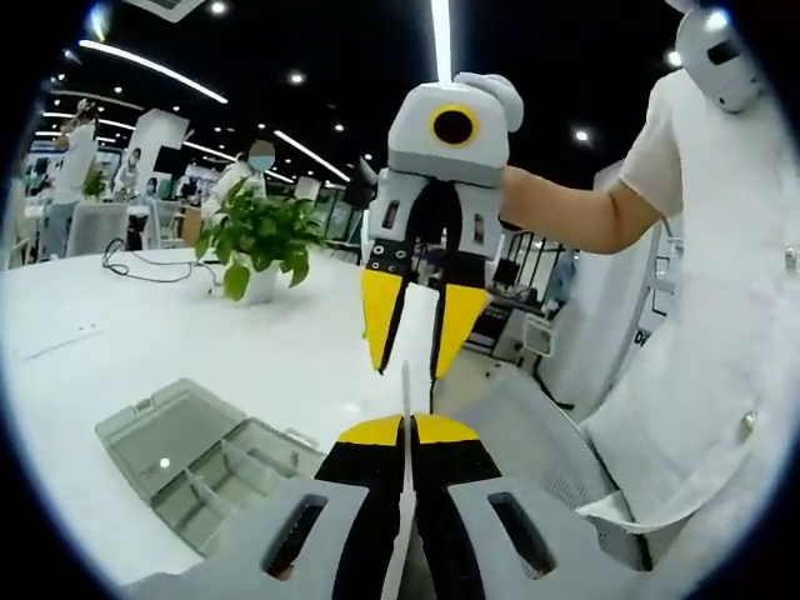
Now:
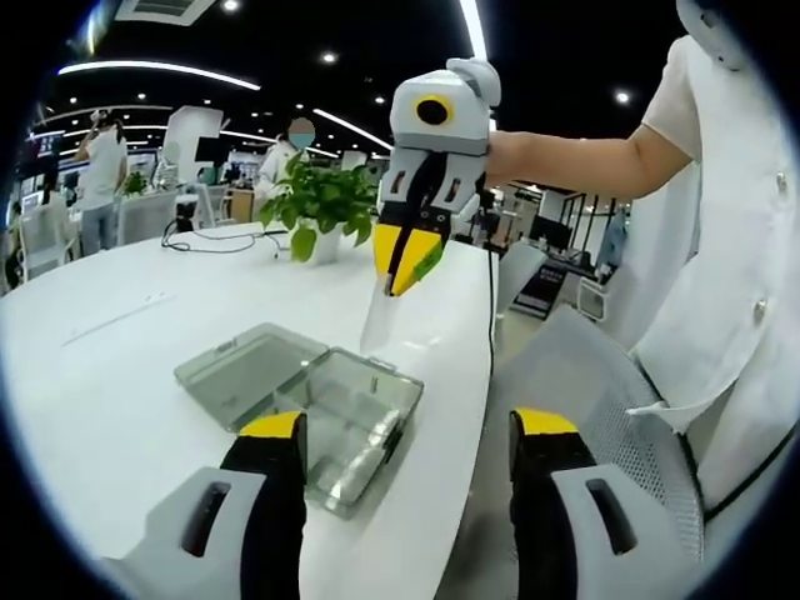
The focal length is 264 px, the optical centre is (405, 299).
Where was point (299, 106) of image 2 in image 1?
[261, 126]
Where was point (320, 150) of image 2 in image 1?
[276, 174]
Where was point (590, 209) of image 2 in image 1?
[539, 245]
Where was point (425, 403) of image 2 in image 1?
hidden
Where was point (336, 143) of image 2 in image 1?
[293, 167]
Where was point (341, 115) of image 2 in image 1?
[300, 140]
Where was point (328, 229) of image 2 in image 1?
[262, 267]
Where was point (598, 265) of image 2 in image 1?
[545, 301]
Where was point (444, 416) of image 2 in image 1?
hidden
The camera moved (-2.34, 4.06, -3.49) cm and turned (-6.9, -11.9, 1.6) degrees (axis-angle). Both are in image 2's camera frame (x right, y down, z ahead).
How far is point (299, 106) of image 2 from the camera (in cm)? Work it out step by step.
Same point in image 1: (261, 126)
Lens distortion: too large to triangulate
Estimated depth ≈ 375.5 cm
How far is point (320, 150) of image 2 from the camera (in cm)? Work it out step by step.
Same point in image 1: (276, 174)
Lens distortion: too large to triangulate
Estimated depth ≈ 500.4 cm
